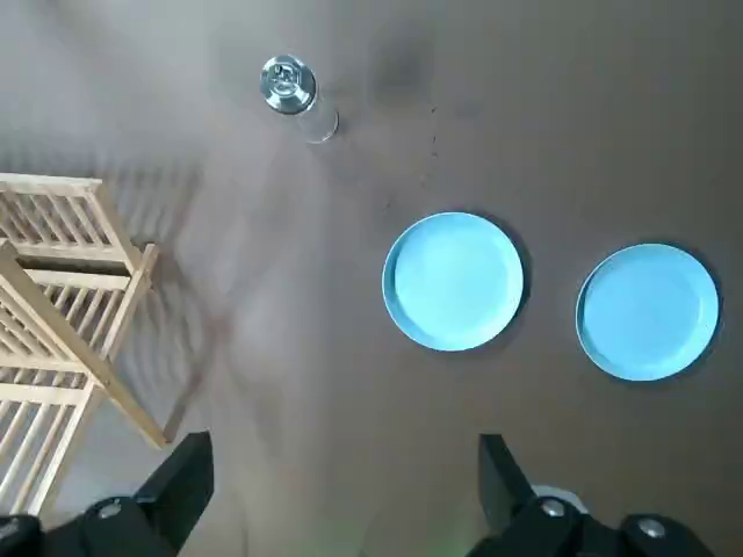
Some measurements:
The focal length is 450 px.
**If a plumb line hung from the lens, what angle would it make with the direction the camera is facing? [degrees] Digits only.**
8

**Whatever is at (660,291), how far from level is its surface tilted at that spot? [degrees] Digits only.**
1

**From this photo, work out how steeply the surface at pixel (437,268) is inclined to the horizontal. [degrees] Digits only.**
0

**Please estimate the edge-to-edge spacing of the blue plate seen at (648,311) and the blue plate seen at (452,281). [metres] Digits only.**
0.08

